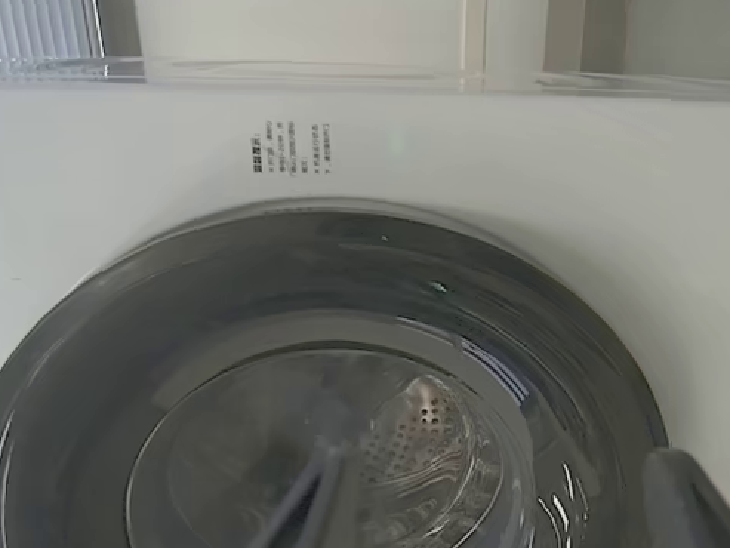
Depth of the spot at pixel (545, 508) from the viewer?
19.8 inches
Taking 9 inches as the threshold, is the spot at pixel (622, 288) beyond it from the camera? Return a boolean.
true
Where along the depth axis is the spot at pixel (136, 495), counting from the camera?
20.0 inches
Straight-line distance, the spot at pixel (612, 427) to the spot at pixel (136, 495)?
12.6 inches
